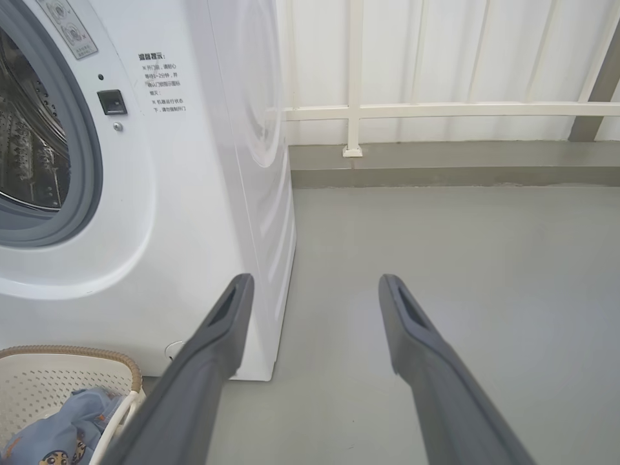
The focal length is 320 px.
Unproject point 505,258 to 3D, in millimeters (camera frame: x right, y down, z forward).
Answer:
(457, 61, 758)

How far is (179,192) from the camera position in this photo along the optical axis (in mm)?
309

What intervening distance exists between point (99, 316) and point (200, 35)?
1.285 feet

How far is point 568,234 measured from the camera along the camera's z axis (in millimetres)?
819

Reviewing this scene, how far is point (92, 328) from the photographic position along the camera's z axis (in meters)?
0.450

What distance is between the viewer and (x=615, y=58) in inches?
37.20

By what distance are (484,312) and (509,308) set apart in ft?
0.176

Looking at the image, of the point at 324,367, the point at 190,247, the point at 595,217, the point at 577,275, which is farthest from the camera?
the point at 595,217

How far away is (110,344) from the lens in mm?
472

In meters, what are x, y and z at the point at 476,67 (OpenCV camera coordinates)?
(0.502, -0.500, 0.970)

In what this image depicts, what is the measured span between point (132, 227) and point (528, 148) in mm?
1289

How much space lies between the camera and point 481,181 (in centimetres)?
106.2

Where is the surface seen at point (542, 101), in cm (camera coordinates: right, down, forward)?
(75.5, -42.7, 103.6)

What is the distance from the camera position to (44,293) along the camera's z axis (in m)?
0.425

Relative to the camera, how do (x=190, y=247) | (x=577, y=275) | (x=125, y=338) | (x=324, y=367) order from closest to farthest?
(x=190, y=247) → (x=125, y=338) → (x=324, y=367) → (x=577, y=275)

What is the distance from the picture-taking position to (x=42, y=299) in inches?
16.64

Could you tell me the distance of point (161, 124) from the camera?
27.1 cm

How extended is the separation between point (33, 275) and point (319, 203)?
751 mm

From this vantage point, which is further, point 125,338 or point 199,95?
point 125,338

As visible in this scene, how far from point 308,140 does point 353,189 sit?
0.272m

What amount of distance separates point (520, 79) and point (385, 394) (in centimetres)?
104.8

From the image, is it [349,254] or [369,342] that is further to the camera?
[349,254]

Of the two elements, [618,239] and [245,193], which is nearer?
[245,193]
